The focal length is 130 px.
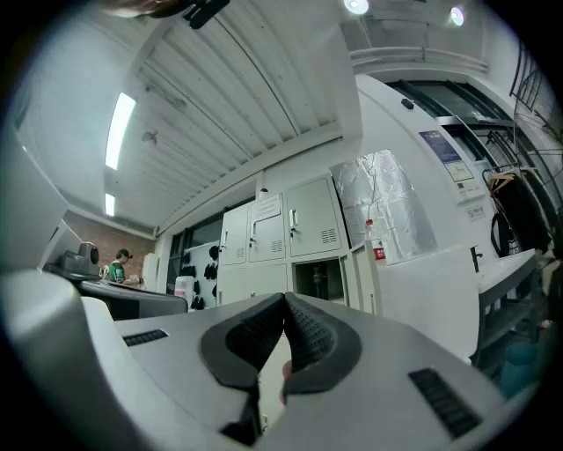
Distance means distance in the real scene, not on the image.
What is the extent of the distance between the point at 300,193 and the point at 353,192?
325mm

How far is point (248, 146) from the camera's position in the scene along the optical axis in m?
1.70

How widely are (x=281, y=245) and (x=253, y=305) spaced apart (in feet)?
2.22

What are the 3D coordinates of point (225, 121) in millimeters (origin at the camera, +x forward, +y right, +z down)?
(1320, -711, -1285)

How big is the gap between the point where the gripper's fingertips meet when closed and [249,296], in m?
0.77

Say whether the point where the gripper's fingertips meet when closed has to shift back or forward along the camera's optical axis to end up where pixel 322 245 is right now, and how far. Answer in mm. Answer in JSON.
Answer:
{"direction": "forward", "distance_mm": 542}

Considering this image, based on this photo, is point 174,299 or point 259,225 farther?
point 259,225

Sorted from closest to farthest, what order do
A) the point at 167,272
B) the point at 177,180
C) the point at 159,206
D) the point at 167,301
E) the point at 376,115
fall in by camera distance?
the point at 167,301
the point at 376,115
the point at 177,180
the point at 159,206
the point at 167,272

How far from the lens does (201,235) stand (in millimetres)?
2724

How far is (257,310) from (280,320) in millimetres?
33

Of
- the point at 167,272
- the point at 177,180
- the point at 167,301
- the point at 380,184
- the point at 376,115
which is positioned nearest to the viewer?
the point at 167,301

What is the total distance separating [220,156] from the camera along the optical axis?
69.64 inches

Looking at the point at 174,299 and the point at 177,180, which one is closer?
the point at 174,299

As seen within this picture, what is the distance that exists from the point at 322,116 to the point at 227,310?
6.577ft

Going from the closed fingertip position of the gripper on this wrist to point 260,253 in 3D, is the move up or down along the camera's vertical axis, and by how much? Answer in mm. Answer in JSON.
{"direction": "down", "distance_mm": 116}

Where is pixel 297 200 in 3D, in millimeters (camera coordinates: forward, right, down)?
(813, 90, -160)

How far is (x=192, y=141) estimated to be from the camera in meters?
1.44

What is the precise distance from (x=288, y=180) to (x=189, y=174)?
1.79 meters

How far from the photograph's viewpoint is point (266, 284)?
2.374ft

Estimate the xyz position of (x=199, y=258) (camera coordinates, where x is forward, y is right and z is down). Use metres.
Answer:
(2.544, -1.806, 0.696)

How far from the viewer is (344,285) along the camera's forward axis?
53.5 centimetres

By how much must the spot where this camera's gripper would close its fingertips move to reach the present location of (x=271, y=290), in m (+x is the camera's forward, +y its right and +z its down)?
(0.590, -0.059, 0.303)

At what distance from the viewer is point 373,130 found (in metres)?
1.21

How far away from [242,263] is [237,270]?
60 millimetres

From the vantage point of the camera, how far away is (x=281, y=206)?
2.809 feet

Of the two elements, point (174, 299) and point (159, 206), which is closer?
point (174, 299)

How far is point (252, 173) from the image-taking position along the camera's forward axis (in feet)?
6.26
